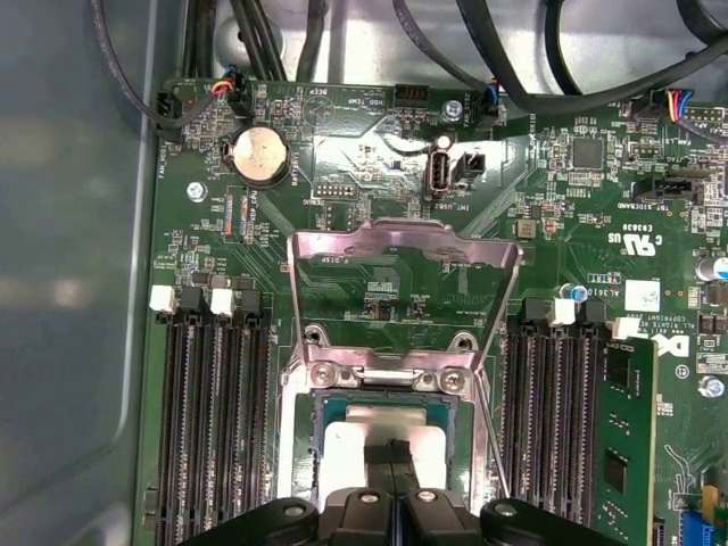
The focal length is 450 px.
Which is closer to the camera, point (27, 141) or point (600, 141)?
point (27, 141)

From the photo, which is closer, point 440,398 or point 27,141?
point 27,141

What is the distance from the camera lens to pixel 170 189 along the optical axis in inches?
6.67

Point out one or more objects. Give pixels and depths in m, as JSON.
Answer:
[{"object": "metal load plate", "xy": [398, 256], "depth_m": 0.168}]

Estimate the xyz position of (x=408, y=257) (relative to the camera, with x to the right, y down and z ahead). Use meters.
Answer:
(0.018, -0.007, 0.168)

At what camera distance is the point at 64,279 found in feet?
0.416

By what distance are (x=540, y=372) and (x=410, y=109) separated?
10.9cm

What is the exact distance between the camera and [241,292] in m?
0.151

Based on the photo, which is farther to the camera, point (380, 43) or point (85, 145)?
point (380, 43)

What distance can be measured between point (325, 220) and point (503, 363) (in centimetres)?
8.4

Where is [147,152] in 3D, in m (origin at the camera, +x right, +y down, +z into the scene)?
(-0.079, -0.046, 0.166)

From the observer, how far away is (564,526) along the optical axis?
0.314ft

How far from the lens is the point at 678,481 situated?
166mm

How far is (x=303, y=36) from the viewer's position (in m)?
0.189

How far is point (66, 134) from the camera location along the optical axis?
0.125 metres

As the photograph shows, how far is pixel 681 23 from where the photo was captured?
18.4 centimetres

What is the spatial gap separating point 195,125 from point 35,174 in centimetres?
6.8

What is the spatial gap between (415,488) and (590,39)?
186 mm
